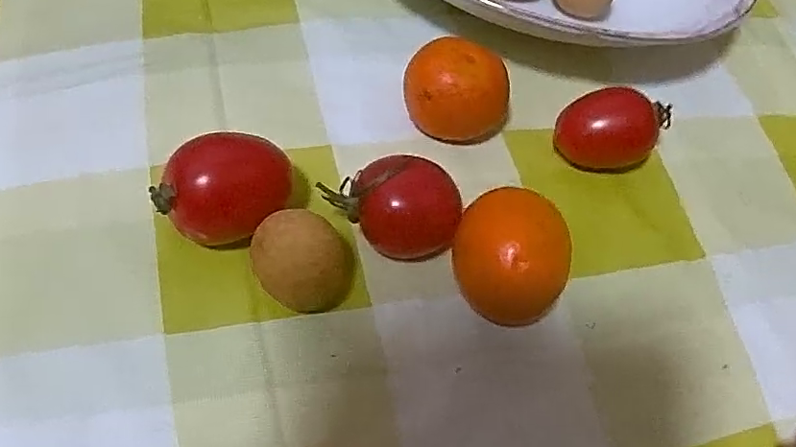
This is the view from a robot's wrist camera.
the red tomato at (225, 179) grip opening (centimeters):
3
the small orange at (513, 236) grip opening (centimeters):
3
lens-to-small orange at (513, 236) distance (centimeters):
17
